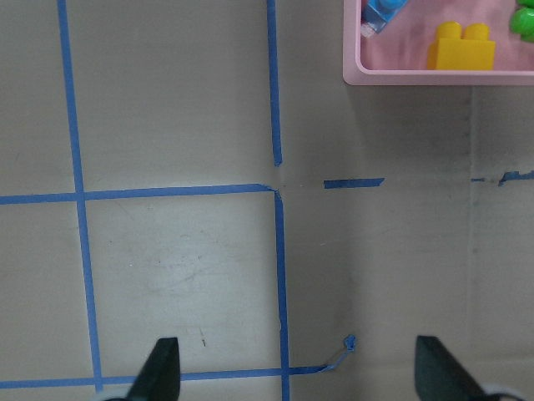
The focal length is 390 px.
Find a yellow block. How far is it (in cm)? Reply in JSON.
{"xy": [462, 50], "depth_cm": 42.7}
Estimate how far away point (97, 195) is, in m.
0.471
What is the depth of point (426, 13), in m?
0.451
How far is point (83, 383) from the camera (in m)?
0.499
